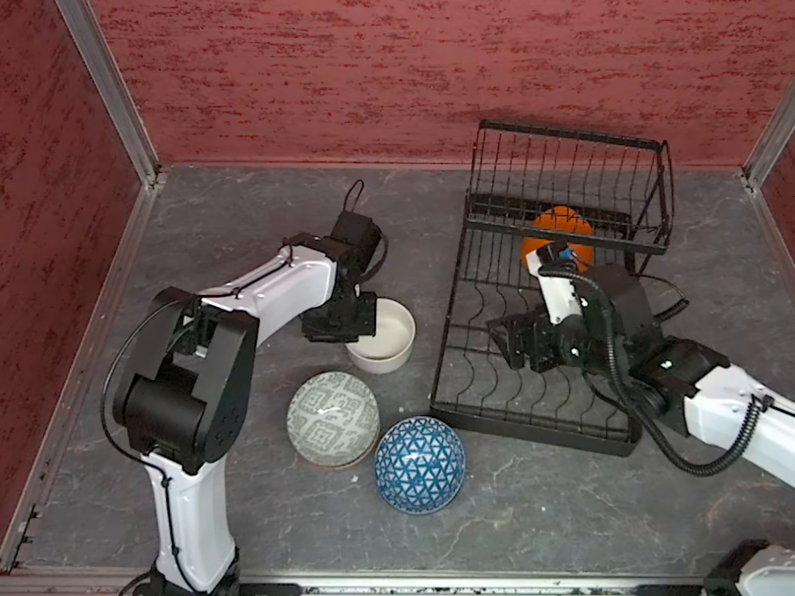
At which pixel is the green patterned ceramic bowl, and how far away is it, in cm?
(335, 419), 87.0 cm
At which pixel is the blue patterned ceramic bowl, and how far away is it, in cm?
(420, 463), 84.5 cm
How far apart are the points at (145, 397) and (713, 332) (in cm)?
85.4
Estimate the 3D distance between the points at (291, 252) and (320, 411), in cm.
29.3
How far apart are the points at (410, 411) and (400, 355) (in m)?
0.081
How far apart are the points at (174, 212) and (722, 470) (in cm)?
98.7
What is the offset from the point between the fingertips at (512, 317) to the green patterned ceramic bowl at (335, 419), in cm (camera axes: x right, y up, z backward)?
-23.9, -14.4, -2.9
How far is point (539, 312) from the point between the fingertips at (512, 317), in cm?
8.5
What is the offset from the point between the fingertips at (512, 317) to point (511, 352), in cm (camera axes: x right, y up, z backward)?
-1.4, -2.9, 9.2
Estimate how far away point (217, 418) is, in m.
0.512
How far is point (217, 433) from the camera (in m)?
0.520
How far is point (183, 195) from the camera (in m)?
1.201
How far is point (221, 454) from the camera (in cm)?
54.0
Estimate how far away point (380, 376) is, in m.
0.959
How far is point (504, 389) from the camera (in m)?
0.930
